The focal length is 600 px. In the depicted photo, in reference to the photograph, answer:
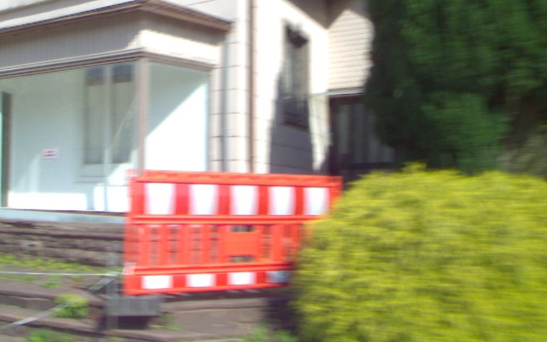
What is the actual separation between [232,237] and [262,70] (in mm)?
2257

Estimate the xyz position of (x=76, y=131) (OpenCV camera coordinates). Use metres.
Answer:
(-2.91, -0.57, 8.58)

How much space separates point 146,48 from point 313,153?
3.84m

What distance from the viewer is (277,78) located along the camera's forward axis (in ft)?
28.5

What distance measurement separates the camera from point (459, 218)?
4476mm

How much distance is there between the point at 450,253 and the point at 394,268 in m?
0.38

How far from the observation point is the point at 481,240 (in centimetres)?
432

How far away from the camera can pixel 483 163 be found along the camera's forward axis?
19.4ft

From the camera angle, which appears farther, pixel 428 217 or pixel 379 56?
pixel 379 56

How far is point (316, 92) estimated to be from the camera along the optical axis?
10.1m

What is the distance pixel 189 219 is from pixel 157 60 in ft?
8.04

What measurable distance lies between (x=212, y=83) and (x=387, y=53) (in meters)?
2.16

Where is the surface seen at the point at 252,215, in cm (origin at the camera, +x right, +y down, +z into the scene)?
(-19, 38, 535)

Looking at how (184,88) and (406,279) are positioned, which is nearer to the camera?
(406,279)

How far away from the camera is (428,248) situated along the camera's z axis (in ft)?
14.2

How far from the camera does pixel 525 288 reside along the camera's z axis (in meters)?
4.10

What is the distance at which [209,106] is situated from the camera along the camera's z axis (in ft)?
25.1

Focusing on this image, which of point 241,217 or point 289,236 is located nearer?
point 241,217

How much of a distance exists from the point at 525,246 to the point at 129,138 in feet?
18.4

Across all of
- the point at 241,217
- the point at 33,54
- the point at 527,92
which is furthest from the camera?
the point at 33,54

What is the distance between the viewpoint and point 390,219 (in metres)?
4.59

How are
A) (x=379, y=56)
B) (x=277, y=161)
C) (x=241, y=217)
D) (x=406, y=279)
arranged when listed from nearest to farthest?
(x=406, y=279)
(x=241, y=217)
(x=379, y=56)
(x=277, y=161)

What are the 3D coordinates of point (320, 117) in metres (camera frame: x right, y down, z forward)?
(0.75, -0.85, 10.34)
